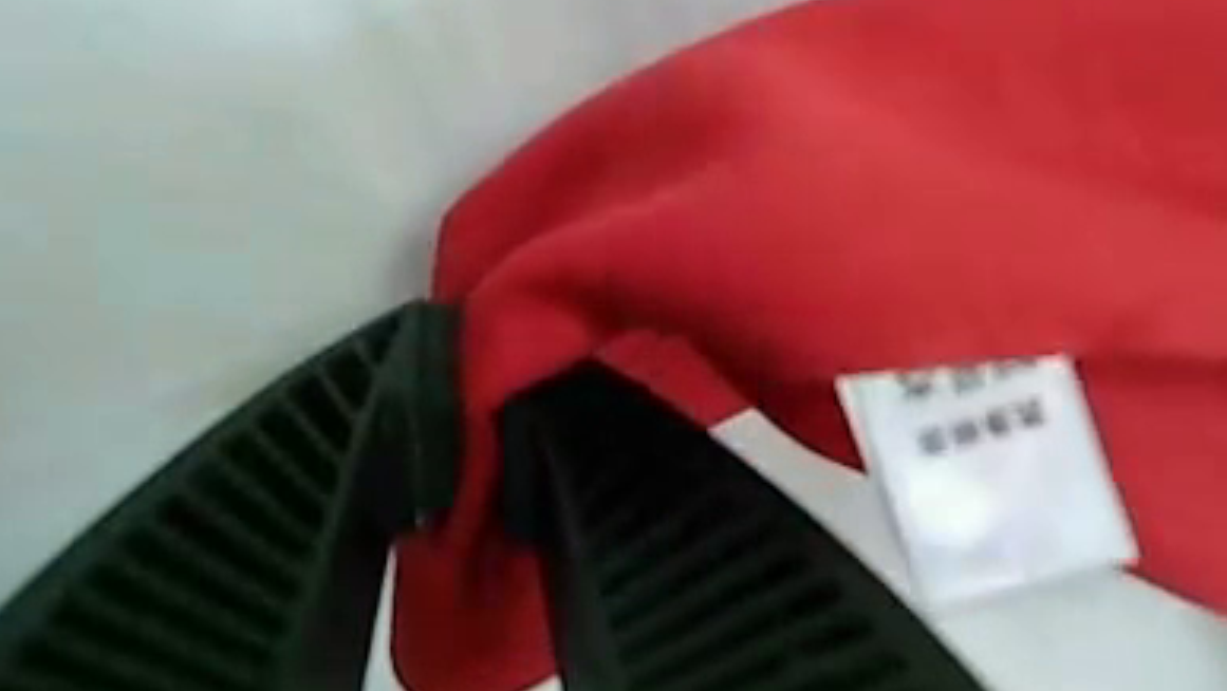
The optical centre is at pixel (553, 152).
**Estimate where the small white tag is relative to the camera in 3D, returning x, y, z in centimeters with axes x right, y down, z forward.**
[3.9, 2.8, 12.8]

